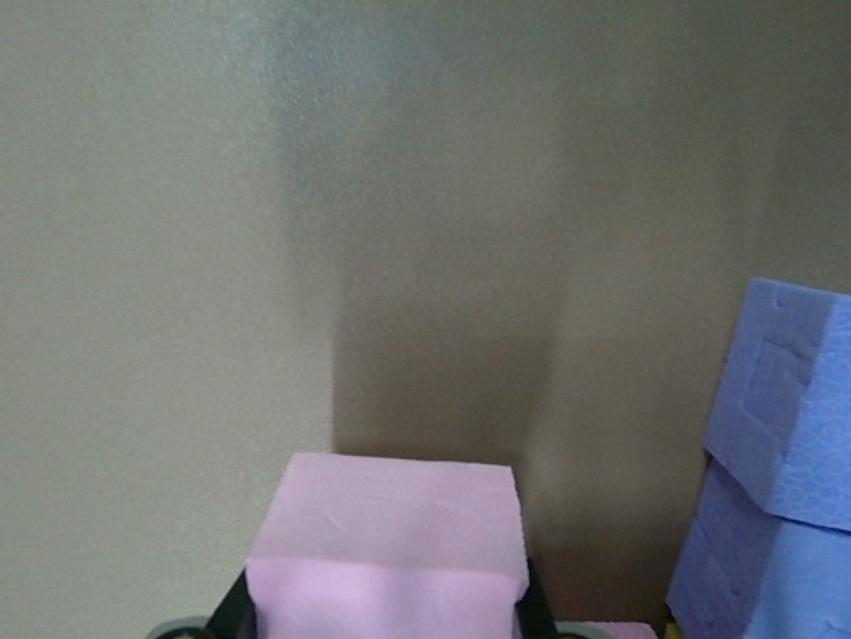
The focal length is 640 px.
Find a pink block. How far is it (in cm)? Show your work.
Pixel: (387, 577)
Edges: (256, 603), (511, 606)
Size in pixels = √((511 - 256)² + (606 - 603)²) = 255 px
Real size ≈ 5.3 cm
Distance = focal length · real size / size in pixels = 640 · 5.3 / 255 = 13.3 cm
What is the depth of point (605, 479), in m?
0.221
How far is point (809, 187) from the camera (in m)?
0.199
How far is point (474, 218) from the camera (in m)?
0.200
